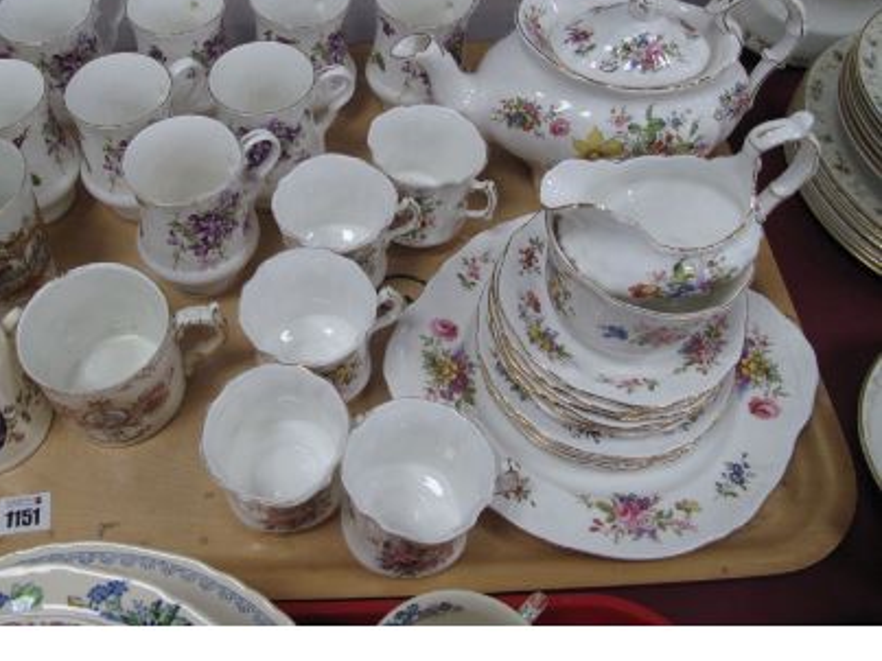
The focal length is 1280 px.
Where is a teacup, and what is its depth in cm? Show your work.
Location: (110, 351)
Opposite edges: (14, 311), (184, 384)
Size in the image = sqrt((184 - 14)^2 + (384 - 311)^2) = 185 px
True size ≈ 10.6 cm
Distance = focal length * true size / size in the image = 1280 * 10.6 / 185 = 73.3 cm
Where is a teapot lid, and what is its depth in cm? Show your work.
Location: (622, 38)
Opposite edges: (521, 25), (712, 51)
Size in the image = sqrt((712 - 521)^2 + (51 - 25)^2) = 193 px
True size ≈ 11.2 cm
Distance = focal length * true size / size in the image = 1280 * 11.2 / 193 = 74.3 cm
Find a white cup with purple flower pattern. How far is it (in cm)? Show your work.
Location: (198, 200)
Opposite edges: (195, 292), (200, 117)
Size in the image = sqrt((200 - 195)^2 + (292 - 117)^2) = 175 px
True size ≈ 10.4 cm
Distance = focal length * true size / size in the image = 1280 * 10.4 / 175 = 76.1 cm
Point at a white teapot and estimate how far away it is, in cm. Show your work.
Location: (613, 73)
Opposite edges: (434, 95), (793, 47)
Size in the image = sqrt((793 - 434)^2 + (95 - 47)^2) = 362 px
True size ≈ 21.2 cm
Distance = focal length * true size / size in the image = 1280 * 21.2 / 362 = 75.0 cm
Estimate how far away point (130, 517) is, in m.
0.70
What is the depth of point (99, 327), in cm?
75.7
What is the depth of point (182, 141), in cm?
79.0
